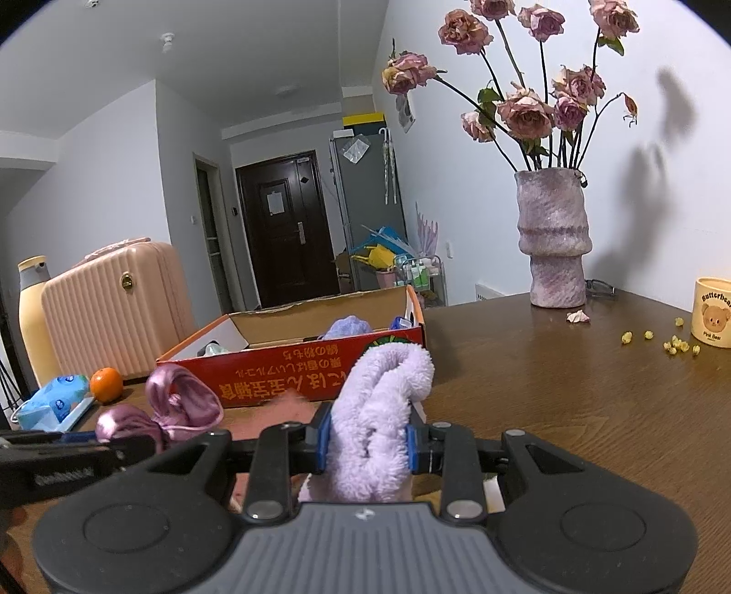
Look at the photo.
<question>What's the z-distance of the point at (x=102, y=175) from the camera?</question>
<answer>2.13 metres</answer>
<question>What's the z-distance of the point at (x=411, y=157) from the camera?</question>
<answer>2.24 metres</answer>
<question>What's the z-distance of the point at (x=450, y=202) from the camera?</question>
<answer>1.68 metres</answer>
